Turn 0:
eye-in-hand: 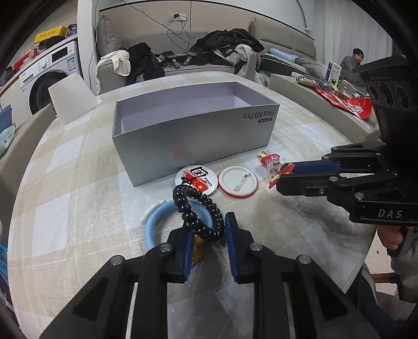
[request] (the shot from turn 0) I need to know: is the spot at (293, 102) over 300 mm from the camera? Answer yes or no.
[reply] yes
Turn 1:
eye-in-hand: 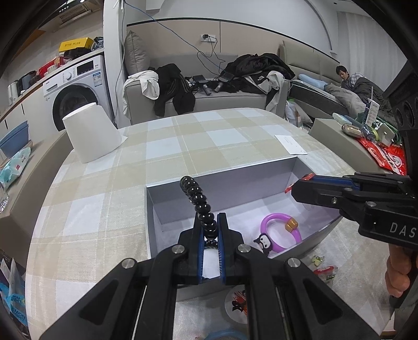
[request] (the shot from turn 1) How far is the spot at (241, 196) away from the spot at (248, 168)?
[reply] around 42 mm
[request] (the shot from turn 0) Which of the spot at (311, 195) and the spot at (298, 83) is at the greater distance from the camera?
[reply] the spot at (298, 83)
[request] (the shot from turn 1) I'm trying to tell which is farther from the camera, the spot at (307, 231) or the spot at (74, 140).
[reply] the spot at (74, 140)
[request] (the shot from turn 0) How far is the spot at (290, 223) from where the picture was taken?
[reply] around 134 mm
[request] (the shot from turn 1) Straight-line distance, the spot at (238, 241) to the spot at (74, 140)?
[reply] around 374 mm
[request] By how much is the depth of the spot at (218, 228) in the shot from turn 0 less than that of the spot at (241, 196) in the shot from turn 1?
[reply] 75 mm
